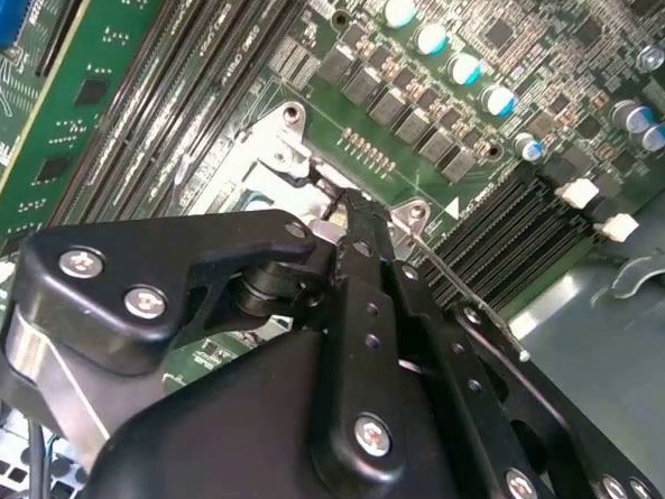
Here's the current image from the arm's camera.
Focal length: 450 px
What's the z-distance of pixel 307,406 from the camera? The picture puts pixel 307,406 at a depth of 2.8 inches.
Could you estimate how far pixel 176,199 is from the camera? Seen from the camera, pixel 176,199 lies at a depth of 6.3 inches.
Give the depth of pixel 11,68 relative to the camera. The camera depth at pixel 11,68 is 5.6 inches.
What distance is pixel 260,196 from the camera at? The z-distance from the camera to pixel 260,196 is 6.1 inches.
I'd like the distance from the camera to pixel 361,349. Measured from the camera, pixel 361,349 is 3.1 inches away.
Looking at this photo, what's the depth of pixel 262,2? Measured from the camera, pixel 262,2 is 5.1 inches away.
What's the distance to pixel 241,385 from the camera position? Looking through the camera, pixel 241,385 is about 2.6 inches away.
